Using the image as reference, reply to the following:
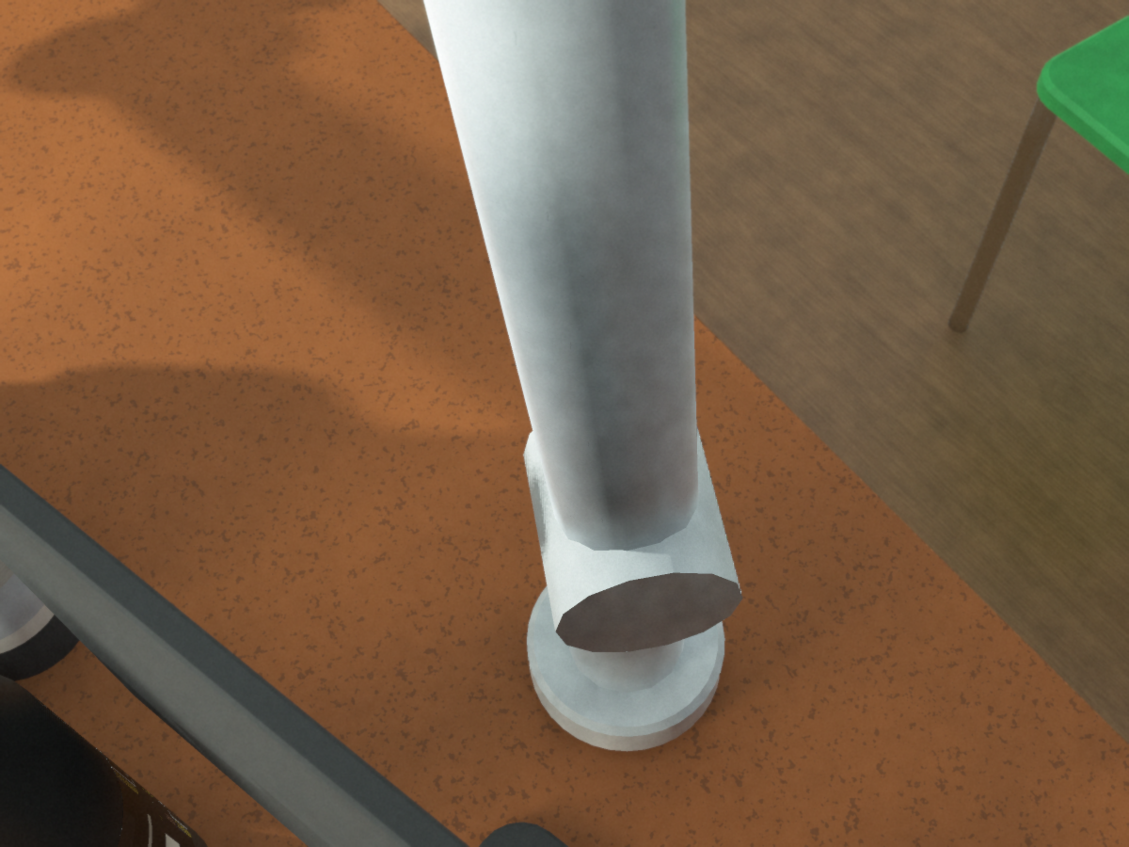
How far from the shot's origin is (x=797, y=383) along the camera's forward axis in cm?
171.2

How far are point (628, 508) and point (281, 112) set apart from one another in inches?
23.47

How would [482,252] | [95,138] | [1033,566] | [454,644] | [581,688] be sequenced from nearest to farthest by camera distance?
1. [581,688]
2. [454,644]
3. [482,252]
4. [95,138]
5. [1033,566]

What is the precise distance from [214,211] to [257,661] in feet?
1.159

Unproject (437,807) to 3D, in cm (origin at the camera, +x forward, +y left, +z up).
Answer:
(68.9, 7.0, -21.1)

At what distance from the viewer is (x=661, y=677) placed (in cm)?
68.3

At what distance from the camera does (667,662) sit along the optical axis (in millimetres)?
668

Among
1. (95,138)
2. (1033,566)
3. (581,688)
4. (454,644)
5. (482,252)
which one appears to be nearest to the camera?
(581,688)

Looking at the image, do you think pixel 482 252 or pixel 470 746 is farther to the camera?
pixel 482 252

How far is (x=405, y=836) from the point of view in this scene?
0.243 meters

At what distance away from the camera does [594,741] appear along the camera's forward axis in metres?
0.693

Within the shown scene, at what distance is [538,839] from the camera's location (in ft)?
2.196

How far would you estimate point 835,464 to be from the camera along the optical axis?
79.3cm

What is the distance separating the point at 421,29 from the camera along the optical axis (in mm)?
2094

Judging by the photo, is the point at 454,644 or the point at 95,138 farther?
the point at 95,138

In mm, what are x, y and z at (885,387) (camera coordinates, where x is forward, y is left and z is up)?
(1705, -437, 49)

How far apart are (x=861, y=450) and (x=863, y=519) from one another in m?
0.908

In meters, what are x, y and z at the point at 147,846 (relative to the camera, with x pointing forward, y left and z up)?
(0.565, 0.188, -0.191)

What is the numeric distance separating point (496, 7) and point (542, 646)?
471mm

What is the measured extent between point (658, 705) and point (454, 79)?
17.40 inches

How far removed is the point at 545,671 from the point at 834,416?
42.12 inches

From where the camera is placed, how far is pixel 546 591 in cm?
71.8

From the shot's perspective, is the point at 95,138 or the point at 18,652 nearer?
the point at 18,652
